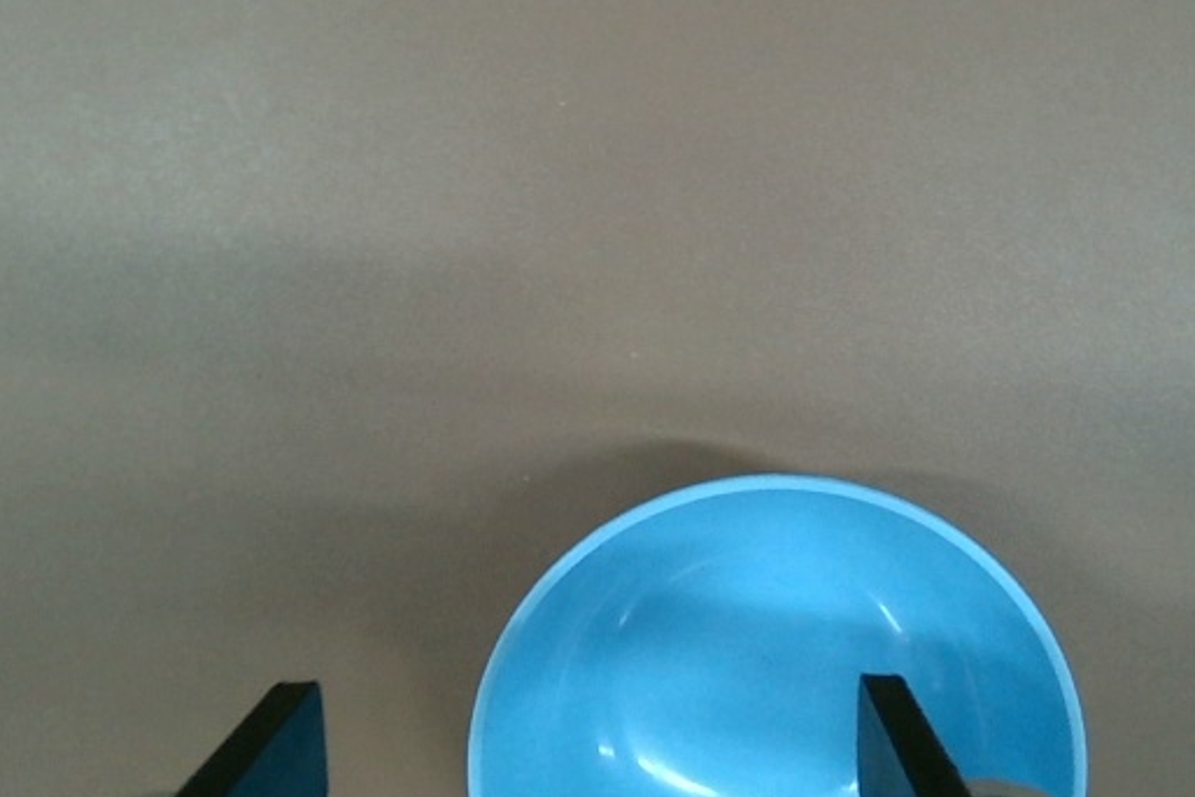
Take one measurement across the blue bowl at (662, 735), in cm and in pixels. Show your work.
Actual size ≈ 12.7 cm
Edges: (481, 689), (1075, 689)
Size in pixels = 1075 − 481 = 594 px
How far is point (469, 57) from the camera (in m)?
0.238
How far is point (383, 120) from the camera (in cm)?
24.0
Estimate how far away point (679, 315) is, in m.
0.241
